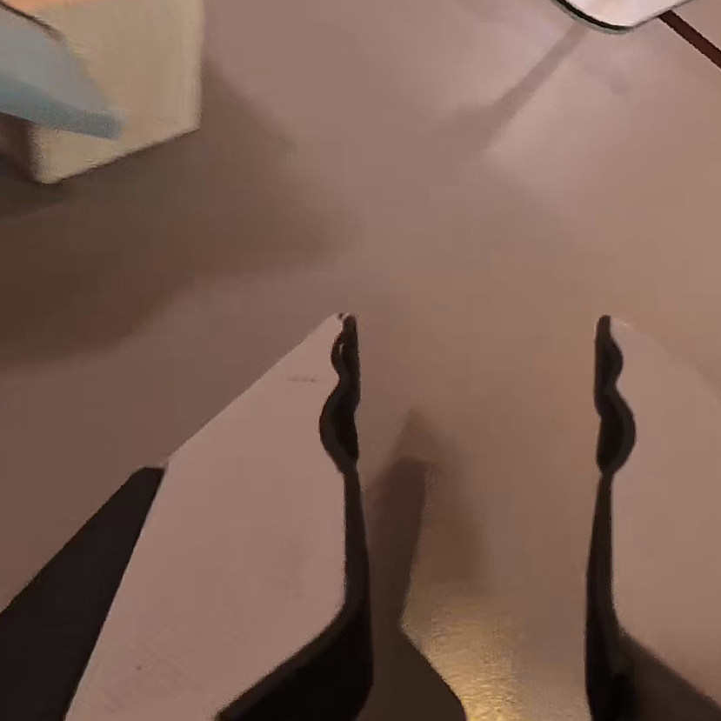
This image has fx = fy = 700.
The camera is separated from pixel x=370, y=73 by 278 millimetres.
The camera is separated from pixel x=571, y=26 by 348 millimetres.
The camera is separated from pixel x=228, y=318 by 199 millimetres.
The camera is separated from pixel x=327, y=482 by 92 millimetres.
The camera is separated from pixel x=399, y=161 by 254 millimetres.
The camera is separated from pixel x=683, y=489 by 83 millimetres.
